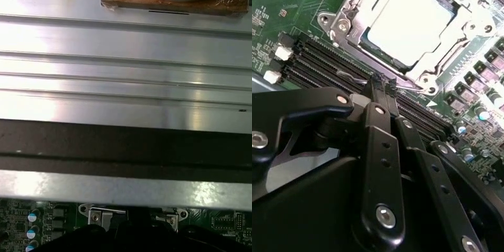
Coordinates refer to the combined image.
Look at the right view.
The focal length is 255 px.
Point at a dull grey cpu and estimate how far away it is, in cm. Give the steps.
Location: (410, 19)
Opposite edges: (384, 8), (437, 44)
Size in the image = √((437 - 384)² + (44 - 8)²) = 64 px
Real size ≈ 4.3 cm
Depth = focal length × real size / size in the image = 255 × 4.3 / 64 = 17.1 cm
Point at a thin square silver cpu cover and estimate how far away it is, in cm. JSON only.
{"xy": [359, 2], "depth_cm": 15.7}
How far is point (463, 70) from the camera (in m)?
0.184
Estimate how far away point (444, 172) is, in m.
0.093
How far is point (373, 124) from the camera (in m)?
0.103
